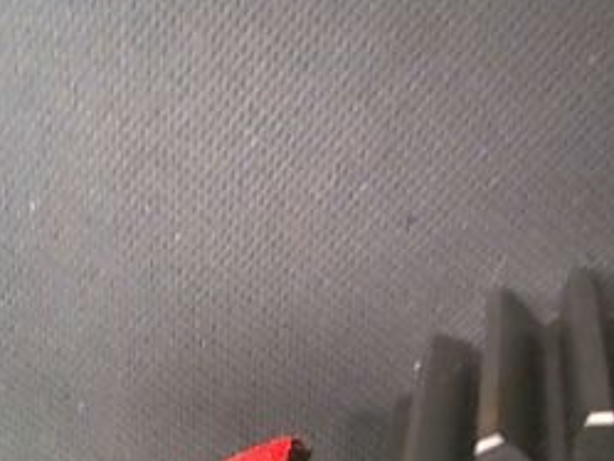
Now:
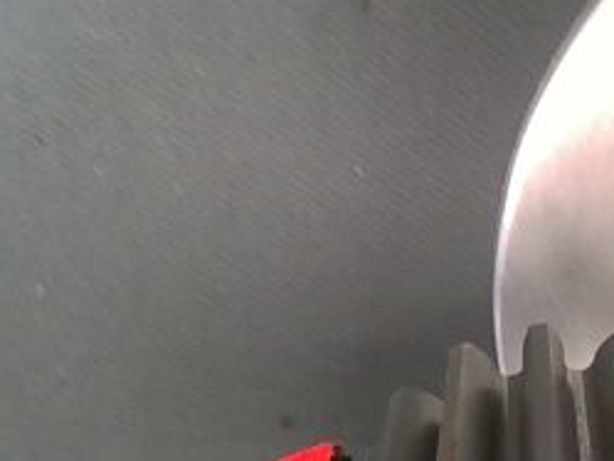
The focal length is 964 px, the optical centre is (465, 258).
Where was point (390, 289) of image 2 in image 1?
out of view
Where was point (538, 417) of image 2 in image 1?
on the gripper
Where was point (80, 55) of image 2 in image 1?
out of view
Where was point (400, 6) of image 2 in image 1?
out of view
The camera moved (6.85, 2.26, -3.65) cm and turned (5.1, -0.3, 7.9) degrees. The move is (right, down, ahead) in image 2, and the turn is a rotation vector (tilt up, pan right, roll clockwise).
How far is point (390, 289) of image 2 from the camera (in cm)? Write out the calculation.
Match in image 1: out of view, so can't triangulate
Estimated depth ≈ 13.4 cm
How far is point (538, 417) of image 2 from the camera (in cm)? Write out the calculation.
Match in image 1: it moves with the camera, so can't triangulate
Estimated depth ≈ 8.3 cm
